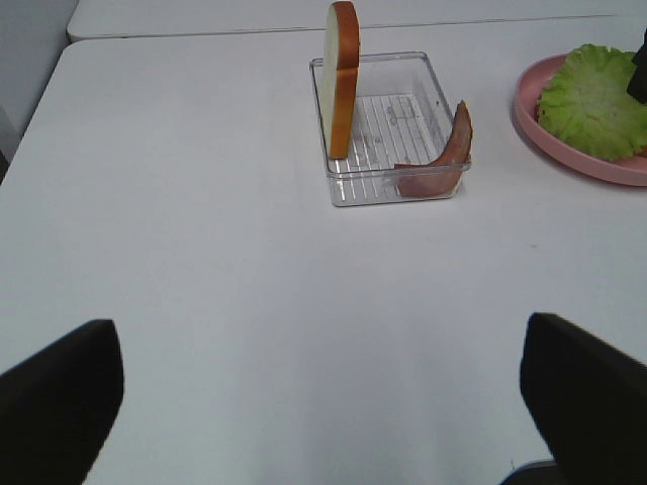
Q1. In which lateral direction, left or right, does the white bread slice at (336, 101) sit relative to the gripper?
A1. right

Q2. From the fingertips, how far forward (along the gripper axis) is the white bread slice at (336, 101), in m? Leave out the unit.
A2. 0.380

